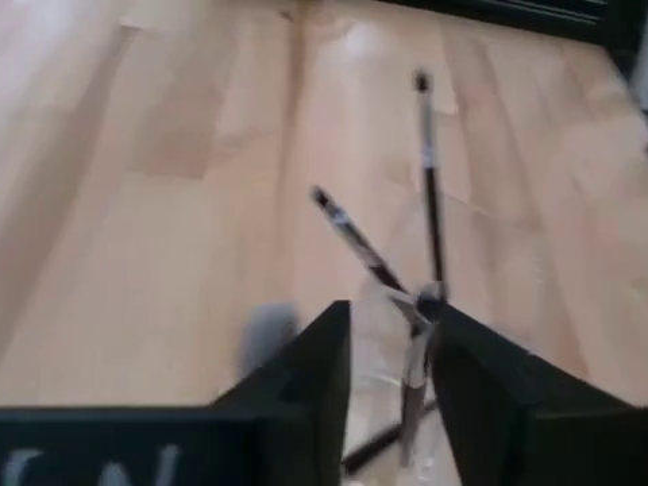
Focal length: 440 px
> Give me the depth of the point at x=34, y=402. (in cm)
19.5
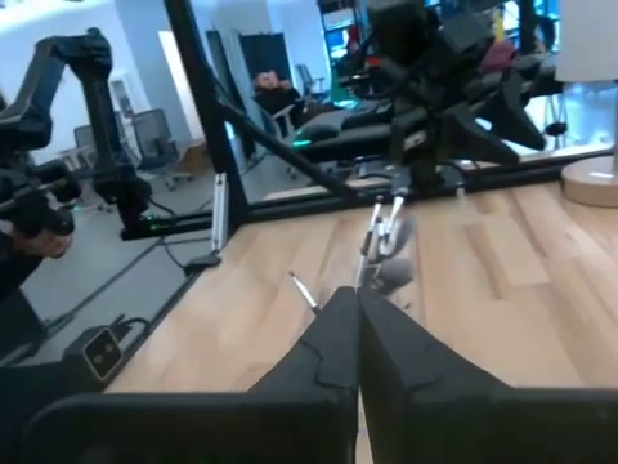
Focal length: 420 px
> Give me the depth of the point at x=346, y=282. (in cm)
53.0
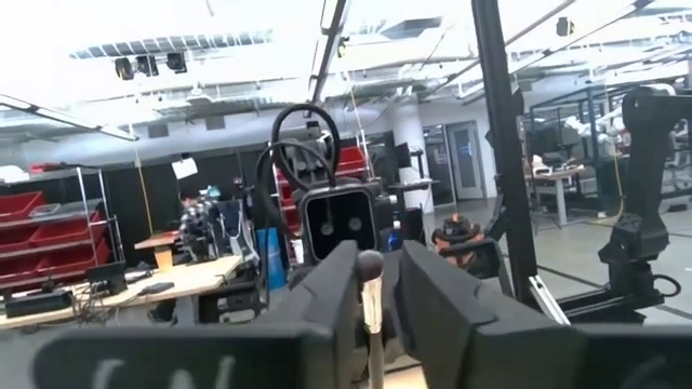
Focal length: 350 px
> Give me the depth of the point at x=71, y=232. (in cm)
402.8
